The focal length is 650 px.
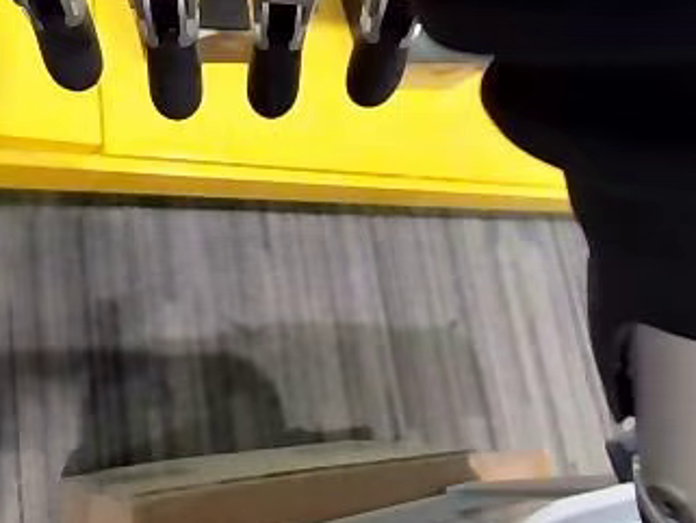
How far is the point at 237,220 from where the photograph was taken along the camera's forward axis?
0.68 metres

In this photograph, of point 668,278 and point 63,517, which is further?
point 63,517

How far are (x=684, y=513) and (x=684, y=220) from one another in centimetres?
5.0

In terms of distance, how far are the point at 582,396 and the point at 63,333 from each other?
65.2 cm

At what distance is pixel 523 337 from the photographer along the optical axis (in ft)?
2.83

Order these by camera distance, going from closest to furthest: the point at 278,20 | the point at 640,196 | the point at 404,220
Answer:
1. the point at 640,196
2. the point at 278,20
3. the point at 404,220

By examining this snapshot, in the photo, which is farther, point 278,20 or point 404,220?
point 404,220

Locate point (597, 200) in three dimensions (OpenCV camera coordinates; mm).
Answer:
(23, -6, 62)

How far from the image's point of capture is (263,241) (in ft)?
2.26

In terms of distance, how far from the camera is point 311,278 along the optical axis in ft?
2.34

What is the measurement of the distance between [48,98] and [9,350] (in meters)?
0.26

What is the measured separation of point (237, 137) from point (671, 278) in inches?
16.12

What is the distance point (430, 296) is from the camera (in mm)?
796

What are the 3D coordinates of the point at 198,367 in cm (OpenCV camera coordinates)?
(-14.3, 10.0, 62.8)

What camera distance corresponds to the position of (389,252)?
2.545 feet

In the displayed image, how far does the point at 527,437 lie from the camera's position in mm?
834

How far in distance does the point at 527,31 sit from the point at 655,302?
31 mm

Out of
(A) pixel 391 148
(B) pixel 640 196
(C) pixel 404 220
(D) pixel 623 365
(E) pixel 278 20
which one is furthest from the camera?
(C) pixel 404 220

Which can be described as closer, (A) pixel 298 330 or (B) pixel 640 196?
(B) pixel 640 196

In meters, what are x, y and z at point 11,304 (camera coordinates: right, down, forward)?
(-0.286, 0.037, 0.549)

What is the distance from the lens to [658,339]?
0.238 feet

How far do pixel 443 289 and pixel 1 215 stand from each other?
19.41 inches

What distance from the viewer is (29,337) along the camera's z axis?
0.55m
